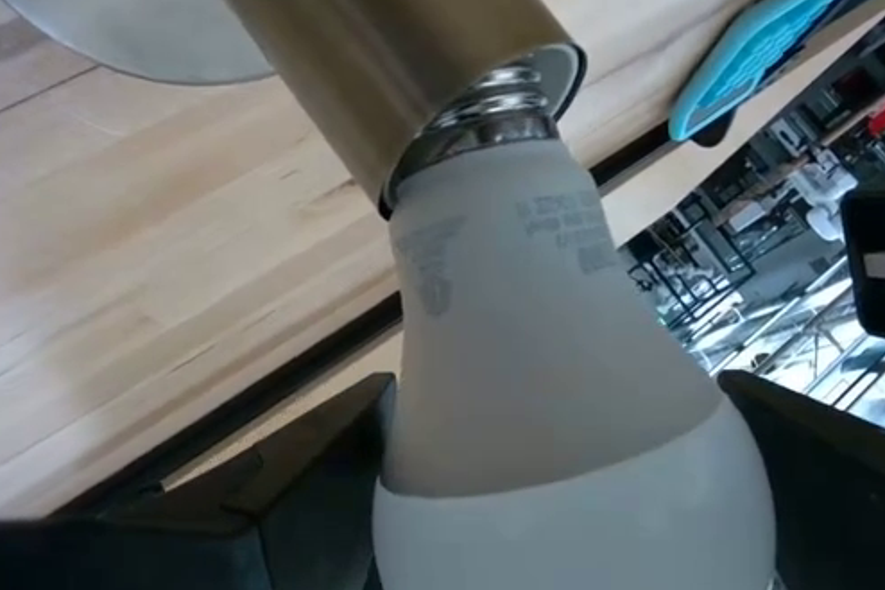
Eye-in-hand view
Measure how far the bulb at (574, 494) is from the gripper's fingertips. 1.6in
